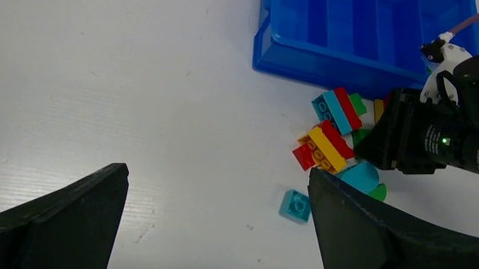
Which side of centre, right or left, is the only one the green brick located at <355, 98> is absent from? left
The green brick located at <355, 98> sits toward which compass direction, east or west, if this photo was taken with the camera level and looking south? west
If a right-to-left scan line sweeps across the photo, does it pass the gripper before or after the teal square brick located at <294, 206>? after
